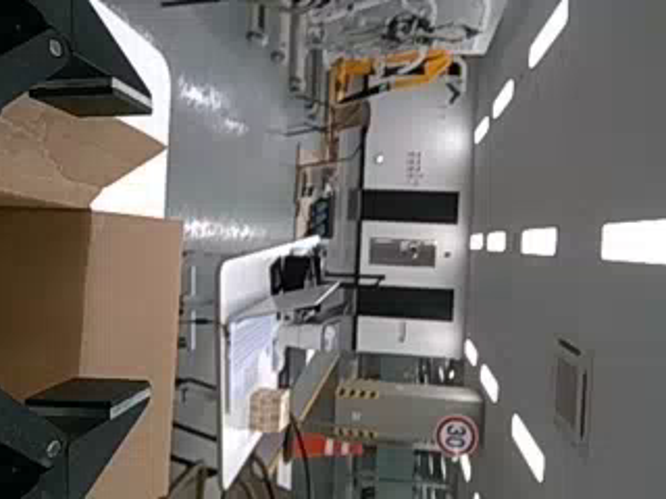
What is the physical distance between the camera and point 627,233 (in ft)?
9.787

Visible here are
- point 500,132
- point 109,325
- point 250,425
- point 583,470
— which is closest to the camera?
point 109,325

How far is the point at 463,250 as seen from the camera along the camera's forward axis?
375.25 inches

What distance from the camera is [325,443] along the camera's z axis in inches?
181.84

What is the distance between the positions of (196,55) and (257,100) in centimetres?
94.0

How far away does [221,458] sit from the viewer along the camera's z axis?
3.761 ft

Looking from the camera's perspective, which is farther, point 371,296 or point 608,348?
point 371,296

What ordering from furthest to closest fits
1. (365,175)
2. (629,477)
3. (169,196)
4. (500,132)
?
(365,175), (500,132), (629,477), (169,196)

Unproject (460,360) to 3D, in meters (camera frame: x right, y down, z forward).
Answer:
(2.777, 2.417, 9.637)

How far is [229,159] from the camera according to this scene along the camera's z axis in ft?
9.710

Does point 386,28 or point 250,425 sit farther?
point 386,28

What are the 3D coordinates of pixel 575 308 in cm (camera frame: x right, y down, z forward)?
(218.1, 53.5, 393.5)

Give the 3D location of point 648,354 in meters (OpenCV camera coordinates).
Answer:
(1.984, 0.663, 2.722)

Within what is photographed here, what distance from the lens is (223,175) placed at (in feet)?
9.458

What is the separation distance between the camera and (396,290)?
31.941ft

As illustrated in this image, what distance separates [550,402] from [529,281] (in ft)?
4.938

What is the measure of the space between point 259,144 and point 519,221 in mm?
3934

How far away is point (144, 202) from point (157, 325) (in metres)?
0.264

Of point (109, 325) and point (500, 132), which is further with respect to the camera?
point (500, 132)

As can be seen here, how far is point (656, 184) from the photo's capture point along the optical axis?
2724 mm

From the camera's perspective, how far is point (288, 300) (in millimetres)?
1232

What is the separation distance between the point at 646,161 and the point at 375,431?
6294 millimetres

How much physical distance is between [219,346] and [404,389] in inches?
291.25
